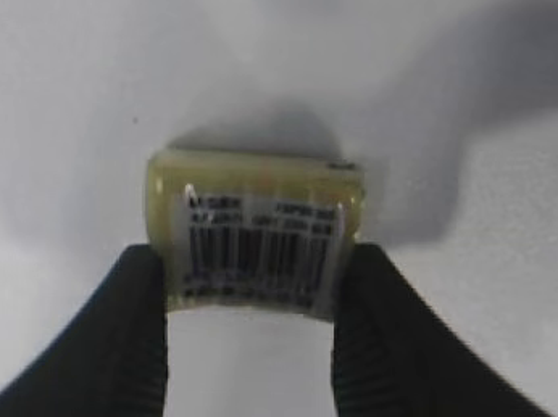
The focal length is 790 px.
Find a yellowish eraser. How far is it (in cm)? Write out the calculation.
Pixel: (245, 229)
Edge pixels: (147, 226), (353, 241)
Size in the image = sqrt((353 - 147)**2 + (241 - 226)**2) = 207 px
True size ~ 2.9 cm
Distance from the camera = focal length * true size / size in the image = 790 * 2.9 / 207 = 11.1 cm
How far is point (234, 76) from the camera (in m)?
0.12
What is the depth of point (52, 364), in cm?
8.4
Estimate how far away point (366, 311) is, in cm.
9.5
